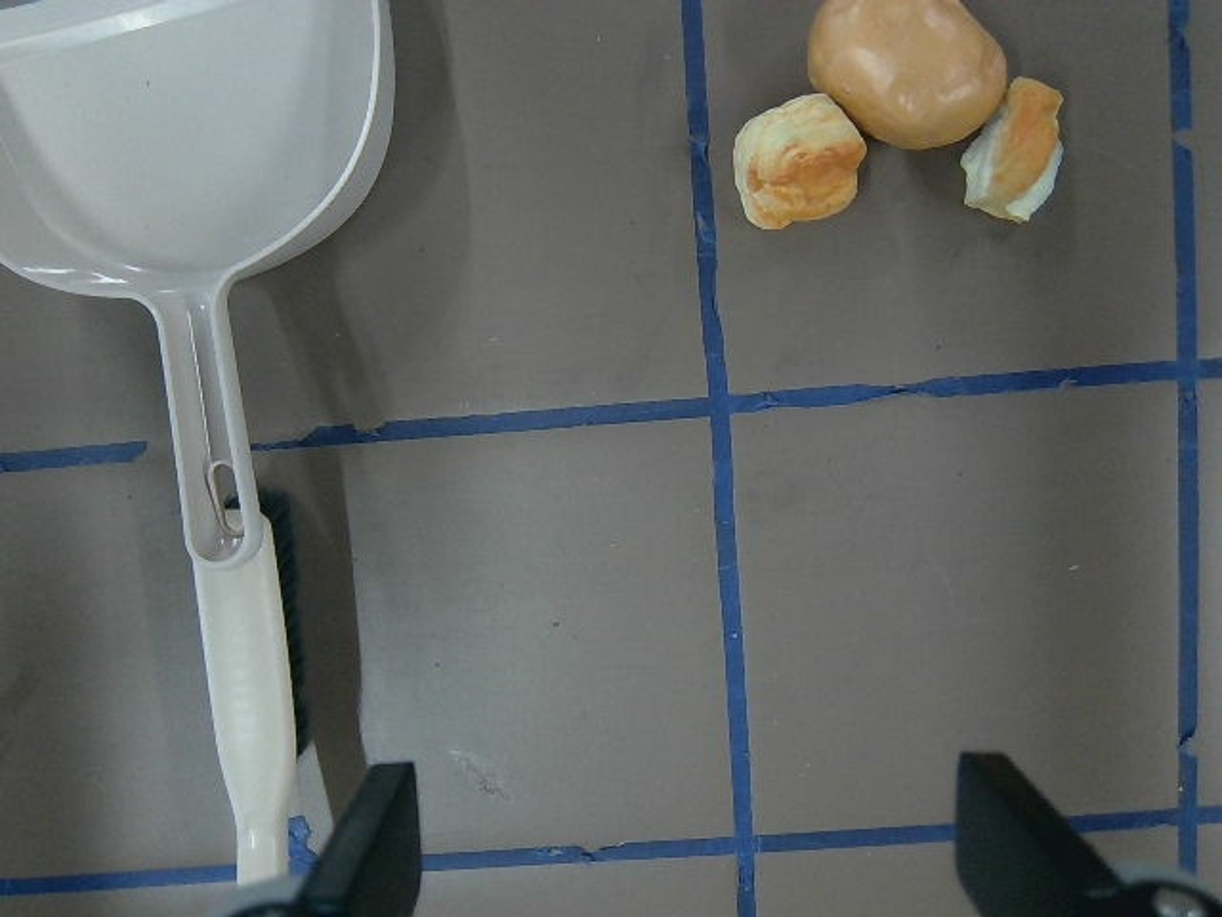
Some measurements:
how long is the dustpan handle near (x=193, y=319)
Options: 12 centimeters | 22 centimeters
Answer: 12 centimeters
